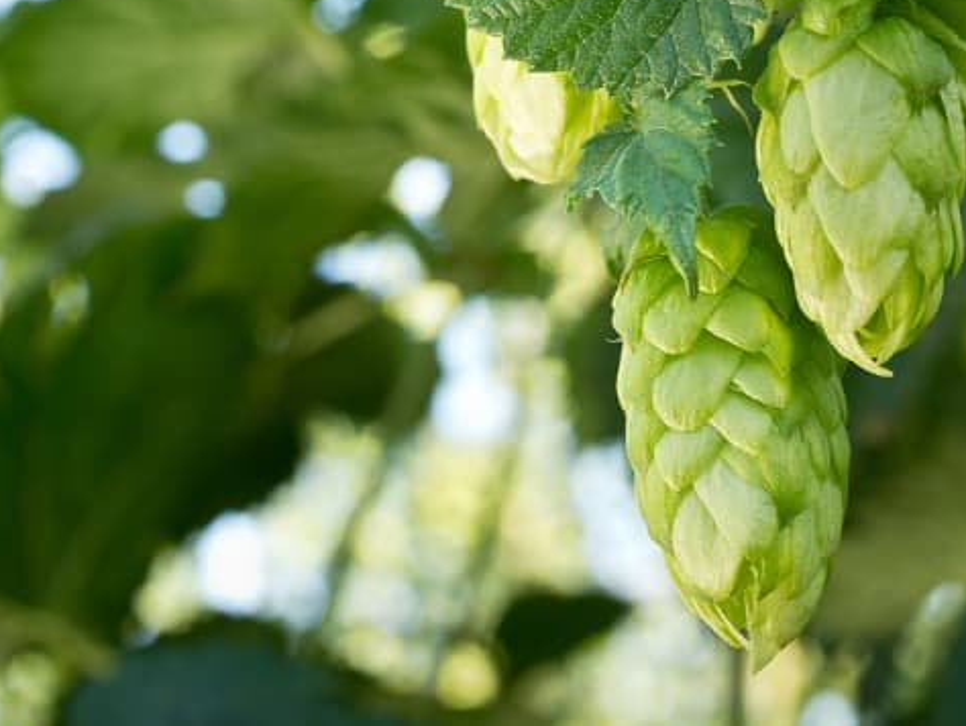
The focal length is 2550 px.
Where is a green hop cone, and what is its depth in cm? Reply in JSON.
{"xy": [732, 429], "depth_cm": 28.2}
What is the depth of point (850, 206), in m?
0.270
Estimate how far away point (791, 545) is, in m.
0.278
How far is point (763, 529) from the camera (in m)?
0.276
